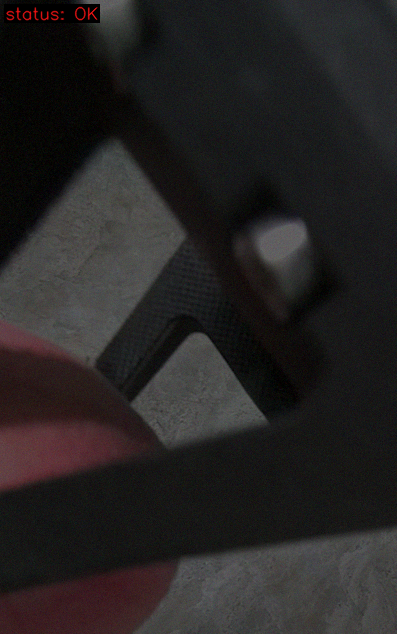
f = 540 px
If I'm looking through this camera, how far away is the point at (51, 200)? 59 mm
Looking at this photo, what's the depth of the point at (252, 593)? 322 mm
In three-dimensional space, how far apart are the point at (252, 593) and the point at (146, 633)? 75 mm
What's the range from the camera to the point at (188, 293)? 132 mm
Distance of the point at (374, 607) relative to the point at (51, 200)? 406 mm
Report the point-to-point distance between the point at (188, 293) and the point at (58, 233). 249 mm
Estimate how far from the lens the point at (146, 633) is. 280 mm
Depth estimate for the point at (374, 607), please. 364 mm
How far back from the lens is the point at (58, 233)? 366 mm
